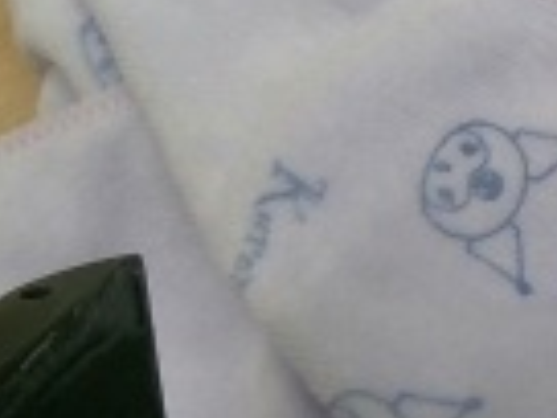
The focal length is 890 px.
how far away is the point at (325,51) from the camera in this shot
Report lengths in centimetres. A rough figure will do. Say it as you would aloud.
Sixteen centimetres
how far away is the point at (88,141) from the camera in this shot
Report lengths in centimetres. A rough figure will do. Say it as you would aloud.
Eighteen centimetres
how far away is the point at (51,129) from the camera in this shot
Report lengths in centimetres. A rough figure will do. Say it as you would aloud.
Nineteen centimetres
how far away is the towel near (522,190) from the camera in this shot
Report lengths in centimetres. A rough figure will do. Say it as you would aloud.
Fifteen centimetres
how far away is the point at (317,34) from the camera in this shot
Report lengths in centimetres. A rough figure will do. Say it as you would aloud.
Sixteen centimetres
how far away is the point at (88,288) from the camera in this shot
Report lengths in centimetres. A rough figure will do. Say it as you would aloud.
Nine centimetres
